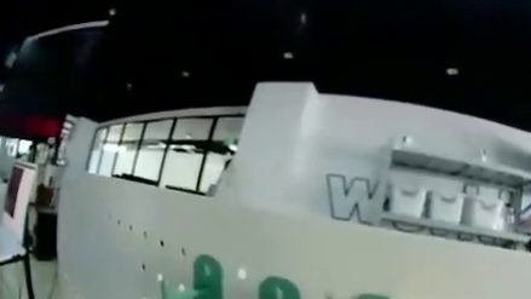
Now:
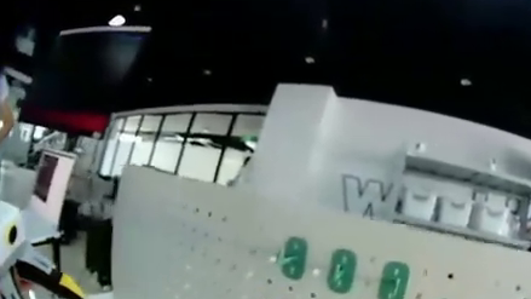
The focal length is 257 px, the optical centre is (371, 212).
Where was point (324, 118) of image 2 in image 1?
[305, 115]
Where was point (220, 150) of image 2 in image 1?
[202, 155]
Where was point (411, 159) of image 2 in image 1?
[398, 153]
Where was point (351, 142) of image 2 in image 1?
[334, 139]
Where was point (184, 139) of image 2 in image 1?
[166, 146]
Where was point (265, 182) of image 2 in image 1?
[247, 185]
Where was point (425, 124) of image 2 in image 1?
[410, 117]
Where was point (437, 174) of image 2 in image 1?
[425, 169]
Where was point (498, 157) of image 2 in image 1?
[489, 149]
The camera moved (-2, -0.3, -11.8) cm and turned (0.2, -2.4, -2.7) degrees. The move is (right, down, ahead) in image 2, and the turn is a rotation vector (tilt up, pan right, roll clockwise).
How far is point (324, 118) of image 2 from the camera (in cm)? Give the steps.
Match in image 1: (305, 115)
Lens distortion: too large to triangulate
Depth ≈ 268.3 cm
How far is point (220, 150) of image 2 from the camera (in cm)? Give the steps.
Match in image 1: (202, 155)
Lens distortion: too large to triangulate
Depth ≈ 344.4 cm
